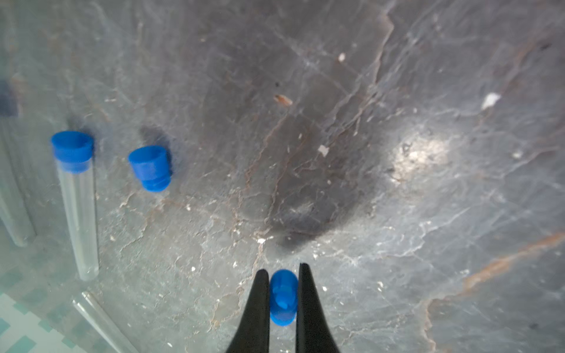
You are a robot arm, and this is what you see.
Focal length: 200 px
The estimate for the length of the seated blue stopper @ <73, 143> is 0.024 m.
